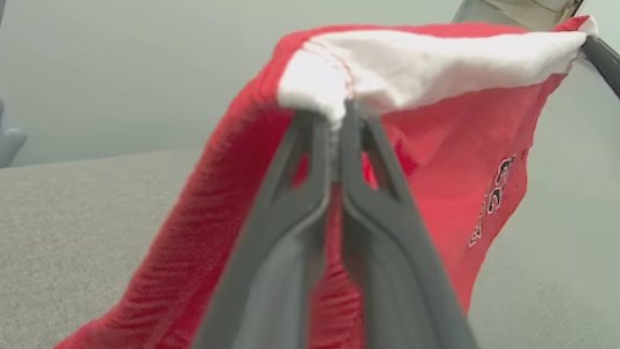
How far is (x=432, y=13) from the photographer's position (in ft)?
3.843

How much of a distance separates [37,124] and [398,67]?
0.775 metres

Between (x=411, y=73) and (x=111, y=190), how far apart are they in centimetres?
40.1

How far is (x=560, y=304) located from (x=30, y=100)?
0.696 metres

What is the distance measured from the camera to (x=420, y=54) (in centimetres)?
12.5

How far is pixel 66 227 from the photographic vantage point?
16.61 inches

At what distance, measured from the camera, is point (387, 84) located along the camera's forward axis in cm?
12.0

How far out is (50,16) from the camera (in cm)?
68.9

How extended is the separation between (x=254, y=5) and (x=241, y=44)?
0.072 metres

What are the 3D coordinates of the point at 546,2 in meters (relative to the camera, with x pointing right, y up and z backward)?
(1.943, 1.398, -4.430)

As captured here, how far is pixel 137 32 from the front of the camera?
78.3 centimetres

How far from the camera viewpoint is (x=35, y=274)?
379 millimetres

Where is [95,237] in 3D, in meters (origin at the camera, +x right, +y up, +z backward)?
(-0.157, -0.045, -0.424)

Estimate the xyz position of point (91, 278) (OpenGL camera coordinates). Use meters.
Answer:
(-0.146, -0.068, -0.393)

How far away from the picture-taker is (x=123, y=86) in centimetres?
83.4

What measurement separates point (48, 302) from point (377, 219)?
1.119 feet

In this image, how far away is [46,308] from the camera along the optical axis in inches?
14.24

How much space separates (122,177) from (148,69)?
0.387 m
